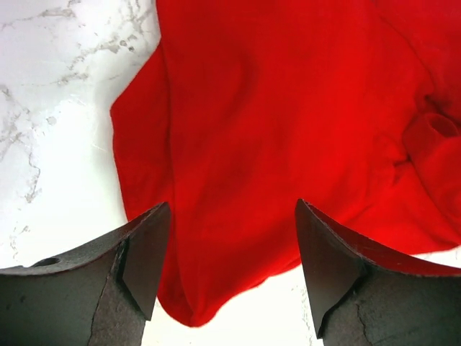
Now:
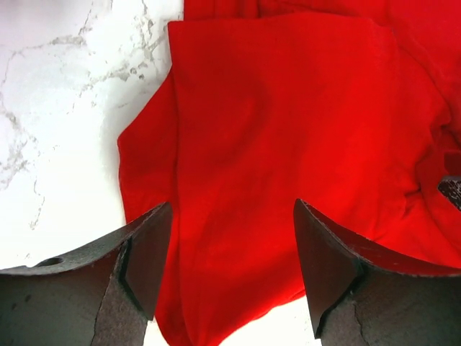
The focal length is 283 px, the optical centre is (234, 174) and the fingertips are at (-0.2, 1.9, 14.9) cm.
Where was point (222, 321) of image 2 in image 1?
[220, 288]
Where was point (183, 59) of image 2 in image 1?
[171, 30]
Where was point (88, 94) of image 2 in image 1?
[80, 66]
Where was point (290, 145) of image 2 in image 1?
[279, 115]
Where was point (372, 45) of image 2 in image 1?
[354, 15]
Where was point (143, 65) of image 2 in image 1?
[133, 38]
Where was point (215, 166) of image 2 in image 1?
[207, 136]
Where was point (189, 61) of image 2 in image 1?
[177, 32]
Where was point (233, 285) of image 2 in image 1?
[230, 253]
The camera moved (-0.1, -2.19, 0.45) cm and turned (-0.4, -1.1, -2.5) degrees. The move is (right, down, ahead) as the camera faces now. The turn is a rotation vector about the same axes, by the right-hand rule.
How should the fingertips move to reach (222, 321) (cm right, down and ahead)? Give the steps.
Match in image 1: (220, 288)
Lens distortion: small
Without the rotation = (220, 288) rotated by (0.4, 1.1, 2.5) degrees = (221, 285)
Shift in y = 285 - 321 = -36 px
Pixels from centre = 285 - 174 = 111 px
Depth = (focal length × move down - pixels from centre × move ahead) / shift = (283 × (-2.19) - 111 × 0.45) / (-36) = (-619.77 - 49.95) / (-36) = -669.72 / (-36) = 18.6 cm
Right of the camera = (x - centre x) × depth / focal length = (222 - 234) × 18.6 / 283 = -0.8 cm
Down from the camera = (y - centre y) × depth / focal length = (321 - 174) × 18.6 / 283 = 9.7 cm
From the fingertips = (right, down, depth) - fingertips = (-0.8, 9.7, 18.6) - (-0.2, 1.9, 14.9) = (-0.6, 7.8, 3.7) cm
Would the fingertips close on that exact spot? no
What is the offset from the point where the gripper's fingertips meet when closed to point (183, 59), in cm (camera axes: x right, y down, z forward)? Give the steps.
Match in image 1: (171, 30)
Lens distortion: small
Without the rotation = (171, 30) rotated by (0.4, 1.1, 2.5) degrees = (183, 26)
Shift in y = 26 - 59 = -33 px
Pixels from centre = 26 - 174 = -148 px
Depth = (focal length × move down - pixels from centre × move ahead) / shift = (283 × (-2.19) - (-148) × 0.45) / (-33) = (-619.77 - (-66.6)) / (-33) = -553.17 / (-33) = 16.8 cm
Right of the camera = (x - centre x) × depth / focal length = (183 - 234) × 16.8 / 283 = -3.0 cm
Down from the camera = (y - centre y) × depth / focal length = (59 - 174) × 16.8 / 283 = -6.8 cm
From the fingertips = (right, down, depth) - fingertips = (-3.0, -6.8, 16.8) - (-0.2, 1.9, 14.9) = (-2.8, -8.7, 1.9) cm
Would the fingertips close on that exact spot? no
